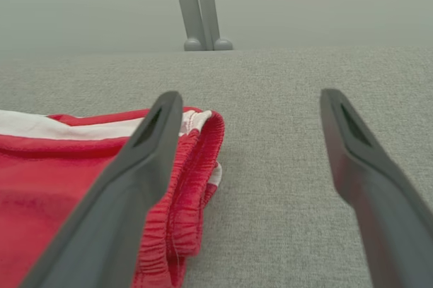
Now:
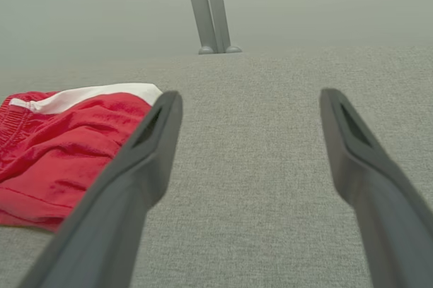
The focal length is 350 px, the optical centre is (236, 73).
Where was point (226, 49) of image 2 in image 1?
[215, 41]
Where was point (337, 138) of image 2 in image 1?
on the gripper
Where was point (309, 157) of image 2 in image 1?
[325, 202]
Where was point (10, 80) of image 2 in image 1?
out of view
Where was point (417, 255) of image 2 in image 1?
on the gripper
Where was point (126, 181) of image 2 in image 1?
on the gripper
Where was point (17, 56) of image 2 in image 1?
out of view
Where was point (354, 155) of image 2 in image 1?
on the gripper
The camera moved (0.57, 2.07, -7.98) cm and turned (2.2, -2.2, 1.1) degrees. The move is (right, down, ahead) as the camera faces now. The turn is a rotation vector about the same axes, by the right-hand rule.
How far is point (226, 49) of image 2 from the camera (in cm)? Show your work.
Match in image 1: (215, 41)
Lens distortion: small
Corrected for the turn = (215, 41) rotated by (-2.2, 2.2, -1.1) degrees = (228, 55)
Shift in y = 55 - 49 = 6 px, too small to triangulate
Depth by eye ~ 83.9 cm
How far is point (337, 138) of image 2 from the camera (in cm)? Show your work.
Match in image 1: it moves with the camera, so can't triangulate
Depth by eye ~ 9.1 cm
